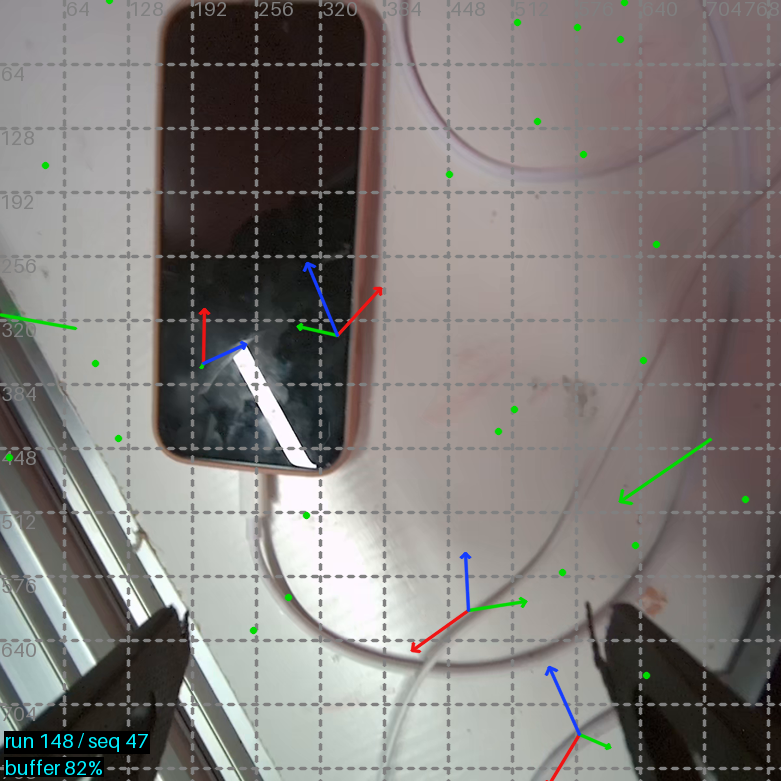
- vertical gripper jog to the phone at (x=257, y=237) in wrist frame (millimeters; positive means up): 62
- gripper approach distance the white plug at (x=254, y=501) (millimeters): 67
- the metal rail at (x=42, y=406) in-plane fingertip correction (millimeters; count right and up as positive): (-138, 3)
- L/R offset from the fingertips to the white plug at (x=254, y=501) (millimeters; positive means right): -52
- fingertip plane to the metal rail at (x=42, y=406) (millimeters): 88
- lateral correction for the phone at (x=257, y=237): left
